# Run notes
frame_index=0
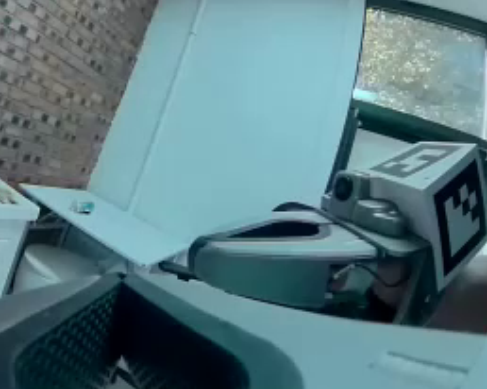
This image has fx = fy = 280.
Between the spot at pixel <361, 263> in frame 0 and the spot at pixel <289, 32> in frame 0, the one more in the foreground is the spot at pixel <361, 263> in frame 0.
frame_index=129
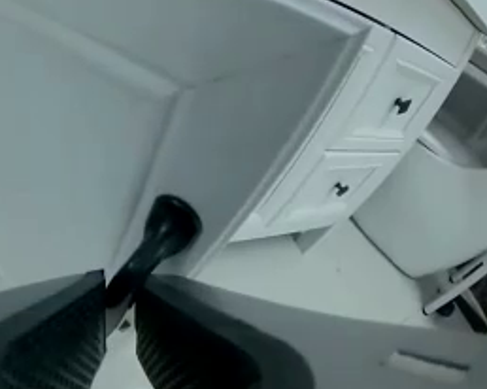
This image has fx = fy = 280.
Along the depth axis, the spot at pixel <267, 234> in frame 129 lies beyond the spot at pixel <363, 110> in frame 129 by 0.19 m.
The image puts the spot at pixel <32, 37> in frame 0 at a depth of 0.93 m.
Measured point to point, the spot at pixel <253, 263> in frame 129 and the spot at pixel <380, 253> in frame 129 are 0.60 m apart.
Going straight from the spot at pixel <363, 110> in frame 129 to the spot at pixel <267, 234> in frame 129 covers 0.33 m.
